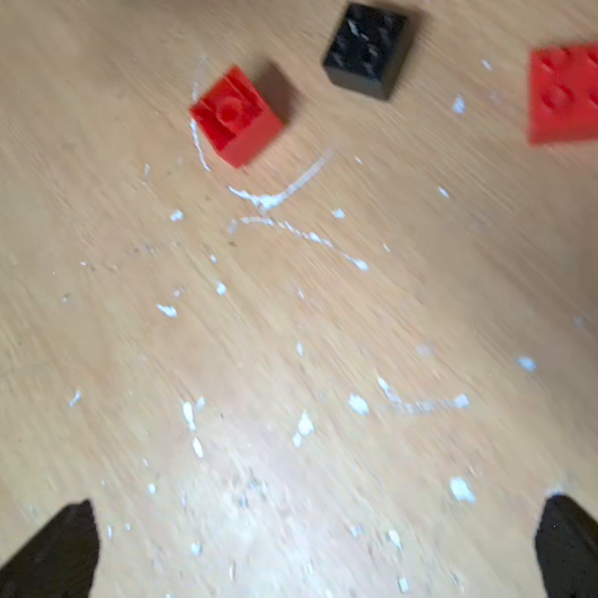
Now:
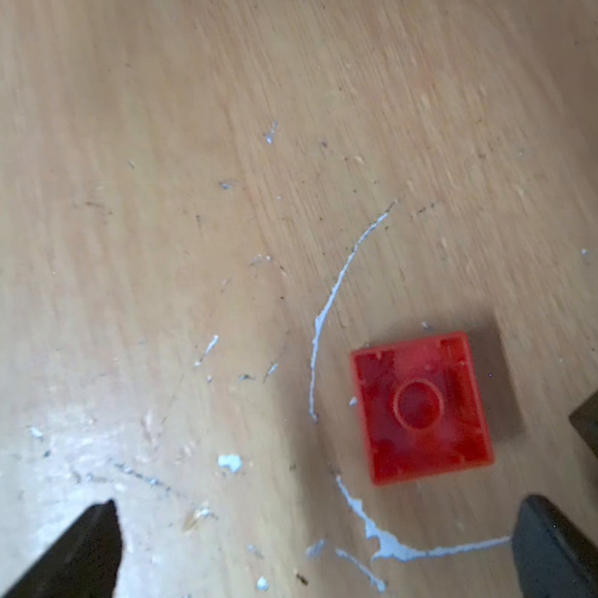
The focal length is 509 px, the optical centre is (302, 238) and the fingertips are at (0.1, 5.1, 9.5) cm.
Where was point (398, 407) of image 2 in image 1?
[223, 121]
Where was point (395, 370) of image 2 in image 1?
[212, 103]
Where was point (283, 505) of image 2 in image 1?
[209, 217]
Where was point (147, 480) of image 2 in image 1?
[141, 249]
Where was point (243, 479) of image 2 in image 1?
[185, 219]
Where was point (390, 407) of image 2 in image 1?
[219, 124]
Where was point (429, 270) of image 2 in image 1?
[233, 60]
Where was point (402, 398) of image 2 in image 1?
[221, 113]
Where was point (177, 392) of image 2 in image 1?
[139, 202]
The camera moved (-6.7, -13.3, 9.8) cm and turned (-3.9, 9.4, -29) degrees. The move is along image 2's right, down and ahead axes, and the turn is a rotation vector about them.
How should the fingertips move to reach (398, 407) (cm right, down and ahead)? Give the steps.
In image 1: (223, 121)
Lens distortion: small
With the camera's turn undone = (223, 121) rotated by (3.9, -9.4, 29) degrees = (216, 35)
Shift in y = 35 − 407 = -372 px
Pixels from centre = 35 − 238 = -203 px
Depth = (focal length × move down − pixels from centre × move ahead) / shift = (509 × (-13.3) − (-203) × 9.8) / (-372) = (-6769.7 − (-1989.4)) / (-372) = -4780.3 / (-372) = 12.9 cm
Right of the camera ≈ 2.4 cm
Down from the camera ≈ 4.0 cm
From the fingertips = (right, down, depth) − fingertips = (2.4, 4.0, 12.9) − (0.1, 5.1, 9.5) = (2.3, -1.1, 3.4) cm
Between the fingers? no
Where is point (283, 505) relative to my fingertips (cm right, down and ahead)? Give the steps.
In image 1: (209, 217)
Lens distortion: small
With the camera's turn undone = (209, 217) rotated by (3.9, -9.4, 29) degrees = (154, 116)
Shift in y = 116 − 505 = -389 px
Pixels from centre = 116 − 238 = -122 px
Depth = (focal length × move down − pixels from centre × move ahead) / shift = (509 × (-13.3) − (-122) × 9.8) / (-389) = (-6769.7 − (-1195.6)) / (-389) = -5574.1 / (-389) = 14.3 cm
Right of the camera ≈ -0.5 cm
Down from the camera ≈ 7.0 cm
From the fingertips = (right, down, depth) − fingertips = (-0.5, 7.0, 14.3) − (0.1, 5.1, 9.5) = (-0.6, 1.9, 4.8) cm
Between the fingers? no
